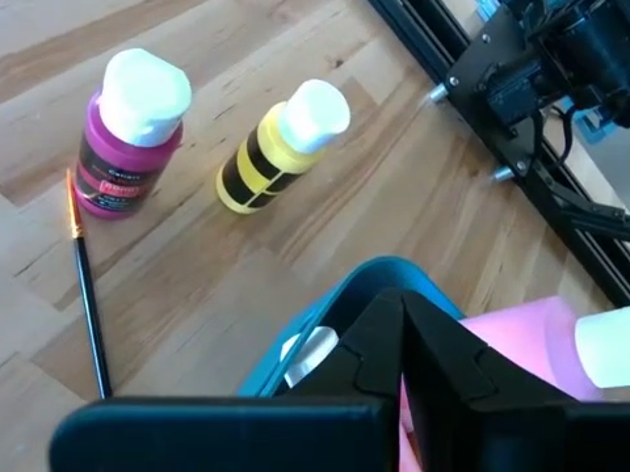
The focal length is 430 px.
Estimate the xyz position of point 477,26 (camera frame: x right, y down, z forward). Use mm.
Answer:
(191, -247, 483)

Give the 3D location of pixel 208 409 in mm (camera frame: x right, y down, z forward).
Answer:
(-9, 14, 35)

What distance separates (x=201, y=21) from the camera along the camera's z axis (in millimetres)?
289

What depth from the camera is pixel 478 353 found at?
2.65 inches

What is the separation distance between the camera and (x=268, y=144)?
0.20 m

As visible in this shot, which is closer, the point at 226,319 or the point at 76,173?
the point at 76,173

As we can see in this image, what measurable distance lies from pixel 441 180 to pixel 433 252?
0.238ft

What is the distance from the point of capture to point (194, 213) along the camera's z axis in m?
0.25

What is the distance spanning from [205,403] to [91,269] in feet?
0.67

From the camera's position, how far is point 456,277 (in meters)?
0.34

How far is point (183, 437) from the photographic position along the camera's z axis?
36mm

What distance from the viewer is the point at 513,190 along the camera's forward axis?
42.9 cm

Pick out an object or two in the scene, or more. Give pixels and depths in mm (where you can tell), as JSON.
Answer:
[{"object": "yellow jar", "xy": [278, 148], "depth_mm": 201}, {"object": "blue-grey tray", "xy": [368, 281]}, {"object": "pink squeeze bottle", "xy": [532, 344], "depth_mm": 154}, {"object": "magenta jar", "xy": [129, 138], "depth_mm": 158}]

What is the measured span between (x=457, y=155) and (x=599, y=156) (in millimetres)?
2874

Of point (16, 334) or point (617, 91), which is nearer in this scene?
point (16, 334)

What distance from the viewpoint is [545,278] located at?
16.25 inches

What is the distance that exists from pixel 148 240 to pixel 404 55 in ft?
0.97

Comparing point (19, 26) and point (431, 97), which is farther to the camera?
point (431, 97)
